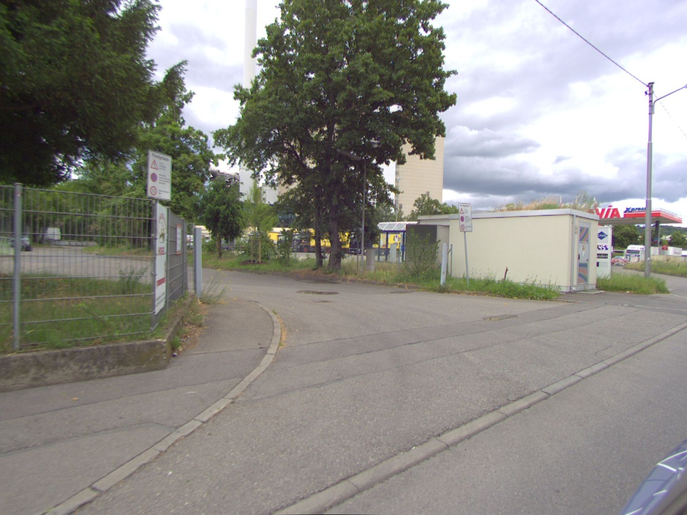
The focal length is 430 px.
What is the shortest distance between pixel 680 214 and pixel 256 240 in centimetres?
4475

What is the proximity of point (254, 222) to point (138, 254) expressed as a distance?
809 inches

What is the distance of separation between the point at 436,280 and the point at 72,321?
13.0 metres

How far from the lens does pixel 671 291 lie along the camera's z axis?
17.3 metres

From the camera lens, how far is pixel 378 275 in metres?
17.9

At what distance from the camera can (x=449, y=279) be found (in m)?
16.5

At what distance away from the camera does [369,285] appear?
16.3m

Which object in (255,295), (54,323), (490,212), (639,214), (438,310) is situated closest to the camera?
(54,323)

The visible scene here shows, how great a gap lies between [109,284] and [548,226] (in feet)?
46.3

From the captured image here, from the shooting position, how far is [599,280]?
55.4 ft

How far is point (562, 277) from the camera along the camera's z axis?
15190 millimetres

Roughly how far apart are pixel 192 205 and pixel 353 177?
12035mm

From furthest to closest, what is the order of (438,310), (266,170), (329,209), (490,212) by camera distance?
(266,170)
(329,209)
(490,212)
(438,310)

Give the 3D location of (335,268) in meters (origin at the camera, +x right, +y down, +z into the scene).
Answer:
(-0.39, 0.52, 20.06)

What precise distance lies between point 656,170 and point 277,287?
16.5m

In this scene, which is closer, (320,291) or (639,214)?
(320,291)

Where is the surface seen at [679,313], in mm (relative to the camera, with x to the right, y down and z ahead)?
(8629, 1390, 11266)

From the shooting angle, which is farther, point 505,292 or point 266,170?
point 266,170

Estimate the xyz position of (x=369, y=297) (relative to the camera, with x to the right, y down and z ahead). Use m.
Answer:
(0.74, 1.08, 12.05)

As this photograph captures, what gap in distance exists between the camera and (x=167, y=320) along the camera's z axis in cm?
539

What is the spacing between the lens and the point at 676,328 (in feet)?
29.6

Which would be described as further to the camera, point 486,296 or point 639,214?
point 639,214

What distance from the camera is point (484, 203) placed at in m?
17.7
